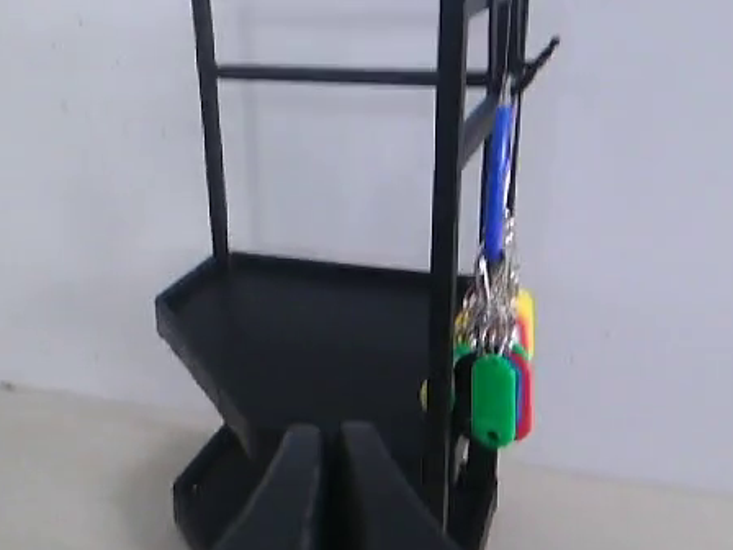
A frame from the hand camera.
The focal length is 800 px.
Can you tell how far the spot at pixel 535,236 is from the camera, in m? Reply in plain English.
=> The spot at pixel 535,236 lies at roughly 0.625 meters from the camera.
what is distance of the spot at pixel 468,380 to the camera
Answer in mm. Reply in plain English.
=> The estimated depth of the spot at pixel 468,380 from the camera is 411 millimeters.
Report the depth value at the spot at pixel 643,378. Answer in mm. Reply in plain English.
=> The depth of the spot at pixel 643,378 is 646 millimeters.
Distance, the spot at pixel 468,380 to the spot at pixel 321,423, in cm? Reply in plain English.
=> A straight line from the spot at pixel 468,380 to the spot at pixel 321,423 would be 8.0 centimeters long.
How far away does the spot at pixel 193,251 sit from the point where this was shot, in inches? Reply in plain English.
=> From the lens, the spot at pixel 193,251 is about 27.7 inches away.
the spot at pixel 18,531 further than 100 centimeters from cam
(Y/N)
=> N
